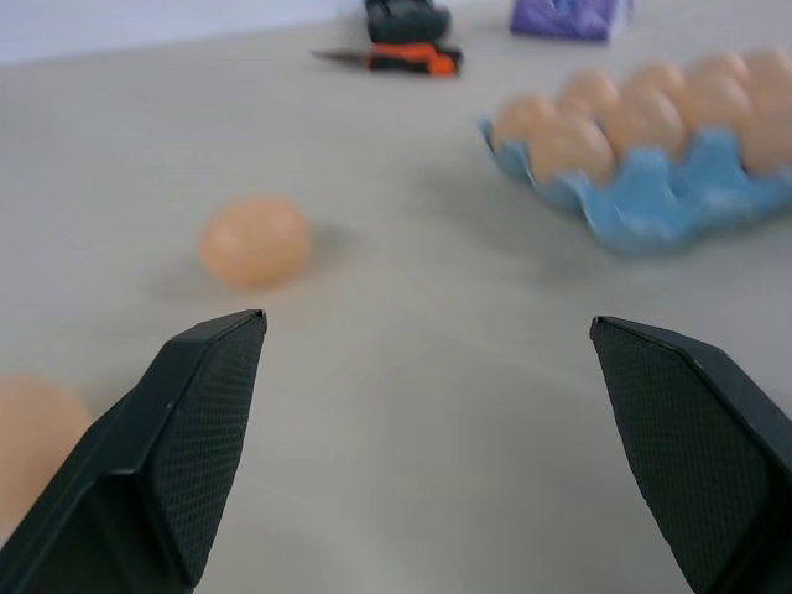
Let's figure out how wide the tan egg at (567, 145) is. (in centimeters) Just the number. 3.8
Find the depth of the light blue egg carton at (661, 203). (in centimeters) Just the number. 22.2
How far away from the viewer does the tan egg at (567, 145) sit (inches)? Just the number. 9.3
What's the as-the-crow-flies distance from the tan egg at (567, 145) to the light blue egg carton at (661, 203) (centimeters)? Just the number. 5.2
